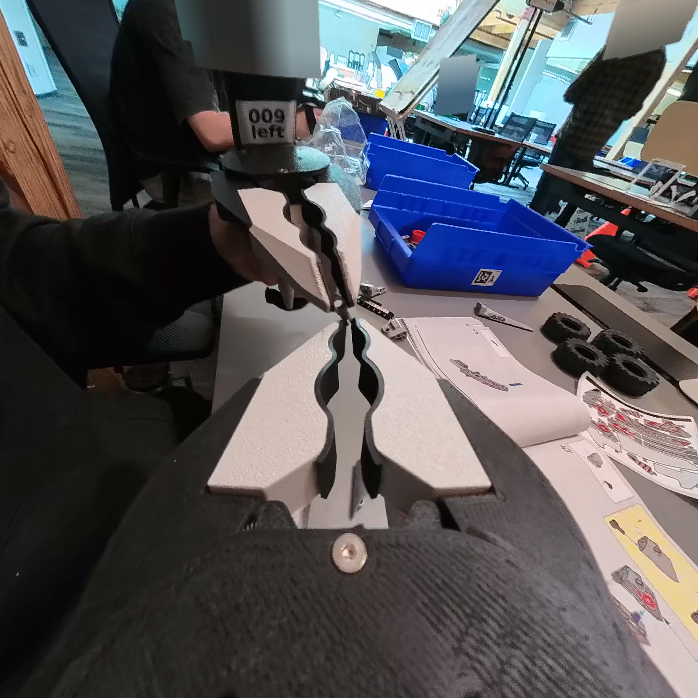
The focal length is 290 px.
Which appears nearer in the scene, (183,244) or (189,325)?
(183,244)

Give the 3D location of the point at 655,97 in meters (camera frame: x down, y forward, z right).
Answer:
(-4.098, 4.774, 4.999)

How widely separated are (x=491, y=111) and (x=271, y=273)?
15.375 ft

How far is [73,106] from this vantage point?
338.5 cm

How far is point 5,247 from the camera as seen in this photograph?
217mm

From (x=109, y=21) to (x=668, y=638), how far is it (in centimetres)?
177.4

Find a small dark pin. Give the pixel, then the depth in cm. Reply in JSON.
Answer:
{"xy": [343, 312], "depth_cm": 14.4}

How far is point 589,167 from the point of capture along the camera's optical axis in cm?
224.8

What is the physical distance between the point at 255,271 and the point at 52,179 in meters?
0.63

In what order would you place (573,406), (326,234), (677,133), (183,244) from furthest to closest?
(677,133), (573,406), (183,244), (326,234)

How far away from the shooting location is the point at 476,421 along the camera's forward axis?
0.262 ft

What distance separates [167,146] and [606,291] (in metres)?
1.26

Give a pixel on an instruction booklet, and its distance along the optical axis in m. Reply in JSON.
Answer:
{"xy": [491, 370], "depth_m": 0.337}

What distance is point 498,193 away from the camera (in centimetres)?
471.0

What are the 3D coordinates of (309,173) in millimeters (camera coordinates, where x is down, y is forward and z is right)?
(-114, 191, -26)

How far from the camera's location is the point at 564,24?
15.793ft

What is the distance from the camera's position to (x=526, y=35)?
3.32 metres

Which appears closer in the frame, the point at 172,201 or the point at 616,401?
the point at 616,401

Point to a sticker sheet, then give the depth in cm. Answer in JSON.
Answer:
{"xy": [642, 434], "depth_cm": 31.8}

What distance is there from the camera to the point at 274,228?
152 mm
